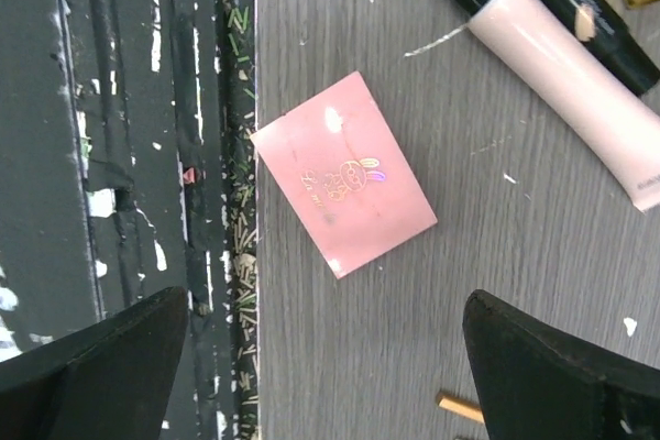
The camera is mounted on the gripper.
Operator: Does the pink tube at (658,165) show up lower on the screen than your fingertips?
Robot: no
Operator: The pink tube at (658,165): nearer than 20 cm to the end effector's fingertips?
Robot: yes
